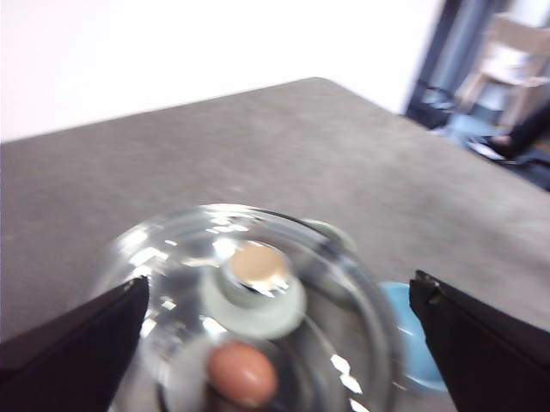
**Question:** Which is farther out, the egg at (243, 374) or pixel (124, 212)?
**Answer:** Pixel (124, 212).

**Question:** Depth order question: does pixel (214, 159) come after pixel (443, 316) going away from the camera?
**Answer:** Yes.

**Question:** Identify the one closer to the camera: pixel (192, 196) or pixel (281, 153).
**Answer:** Pixel (192, 196).

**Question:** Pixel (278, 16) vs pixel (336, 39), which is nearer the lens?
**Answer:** Pixel (278, 16).

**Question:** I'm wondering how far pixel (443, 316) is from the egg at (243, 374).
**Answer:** 9.4 inches.

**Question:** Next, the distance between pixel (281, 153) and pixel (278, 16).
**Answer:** 13.7 inches.

